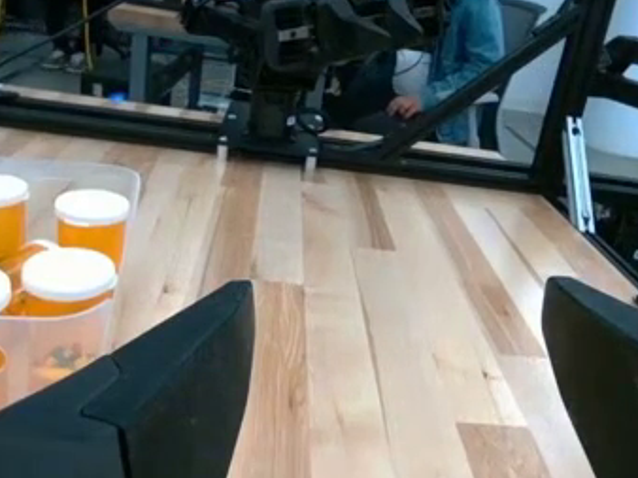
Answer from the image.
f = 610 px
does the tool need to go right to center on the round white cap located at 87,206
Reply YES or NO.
NO
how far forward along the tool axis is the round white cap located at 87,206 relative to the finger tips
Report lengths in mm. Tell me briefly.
Looks like 225 mm.
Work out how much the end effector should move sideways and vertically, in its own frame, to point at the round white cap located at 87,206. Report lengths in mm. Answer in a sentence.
Move the gripper 159 mm left and 65 mm down.
